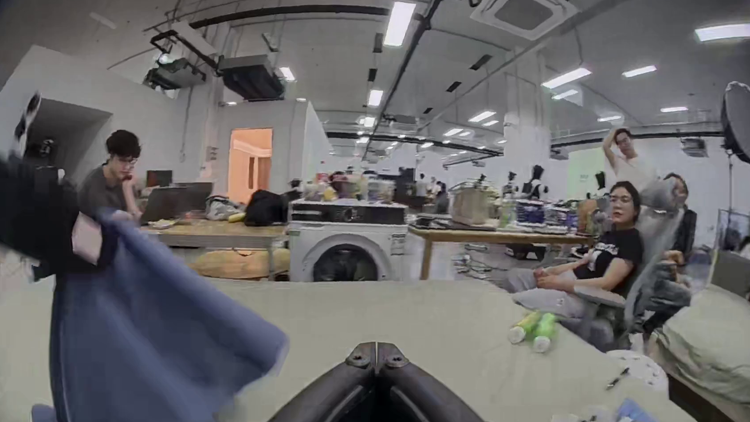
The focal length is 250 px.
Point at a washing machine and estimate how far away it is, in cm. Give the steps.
Position in the image: (344, 240)
Edge pixels: (289, 240), (405, 240)
Apparent size = 405 - 289 = 116 px
True size ≈ 60.0 cm
Depth = focal length × true size / apparent size = 250 × 60.0 / 116 = 129.3 cm
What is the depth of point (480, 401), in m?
0.355
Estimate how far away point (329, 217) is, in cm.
122.7
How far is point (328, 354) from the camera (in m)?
0.495
